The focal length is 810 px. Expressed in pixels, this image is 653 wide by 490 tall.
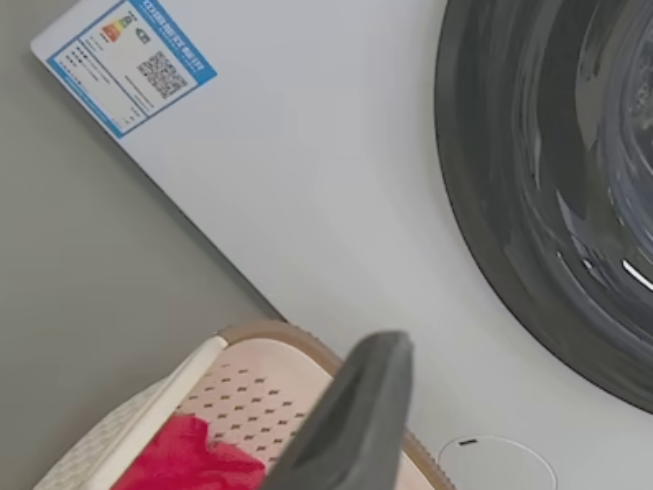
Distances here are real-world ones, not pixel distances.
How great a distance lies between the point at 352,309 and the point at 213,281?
11.8cm

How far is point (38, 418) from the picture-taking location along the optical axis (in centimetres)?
59.9

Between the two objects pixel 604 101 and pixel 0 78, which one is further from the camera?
pixel 0 78

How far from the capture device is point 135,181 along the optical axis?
2.411 ft

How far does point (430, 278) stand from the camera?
2.222 ft

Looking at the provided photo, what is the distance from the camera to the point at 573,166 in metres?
0.56

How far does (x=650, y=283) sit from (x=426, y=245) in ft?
0.59

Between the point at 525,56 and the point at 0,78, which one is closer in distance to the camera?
the point at 525,56

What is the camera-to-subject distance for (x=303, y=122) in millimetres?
654

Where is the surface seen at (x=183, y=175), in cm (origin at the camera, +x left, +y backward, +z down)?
(10.9, -72.9, -5.6)

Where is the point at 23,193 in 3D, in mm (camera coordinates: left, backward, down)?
(203, -660, -35)

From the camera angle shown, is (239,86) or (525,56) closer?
(525,56)

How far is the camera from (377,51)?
59.6 centimetres

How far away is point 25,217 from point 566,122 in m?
0.38

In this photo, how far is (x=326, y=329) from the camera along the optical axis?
75.5 centimetres

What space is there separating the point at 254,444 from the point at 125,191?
229mm

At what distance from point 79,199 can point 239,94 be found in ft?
0.47

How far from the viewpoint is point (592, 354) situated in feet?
2.01

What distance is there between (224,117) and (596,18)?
1.000 ft

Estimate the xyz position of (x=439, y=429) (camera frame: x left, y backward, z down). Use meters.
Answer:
(-0.102, -0.761, 0.173)

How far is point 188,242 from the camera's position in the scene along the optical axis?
751mm
